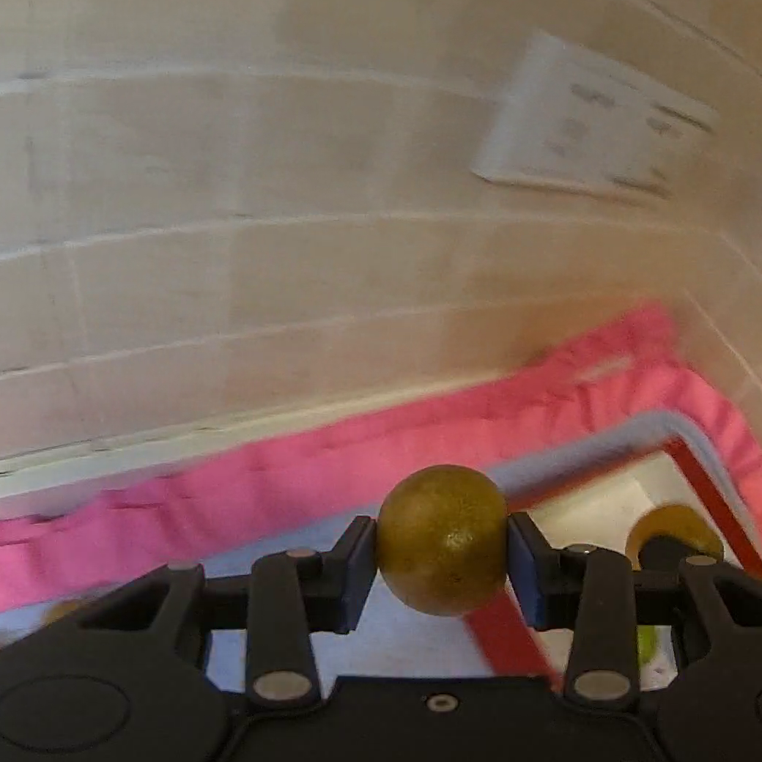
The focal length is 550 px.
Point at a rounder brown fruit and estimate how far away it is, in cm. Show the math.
Position in the image: (445, 519)
Opposite edges: (440, 615), (442, 465)
Apparent span = sqrt((442 - 440)^2 + (615 - 465)^2) = 150 px
Actual span: about 3.8 cm
Distance = focal length * actual span / apparent span = 550 * 3.8 / 150 = 13.9 cm
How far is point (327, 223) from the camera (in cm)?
24.8
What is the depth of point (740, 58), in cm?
25.9
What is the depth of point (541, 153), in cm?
26.6
